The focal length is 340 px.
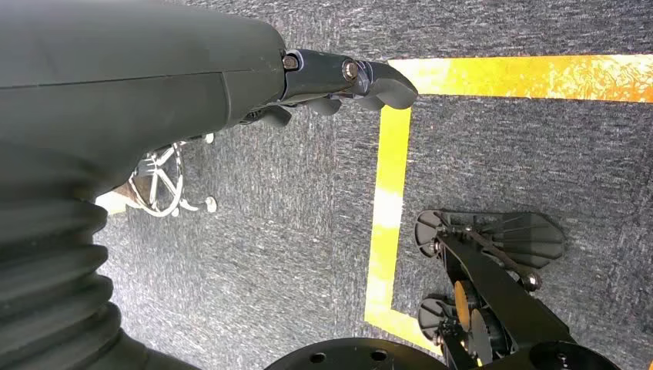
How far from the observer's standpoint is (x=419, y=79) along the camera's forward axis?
53.0 centimetres

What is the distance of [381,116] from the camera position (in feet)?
1.886

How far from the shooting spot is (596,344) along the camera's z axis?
19.06 inches
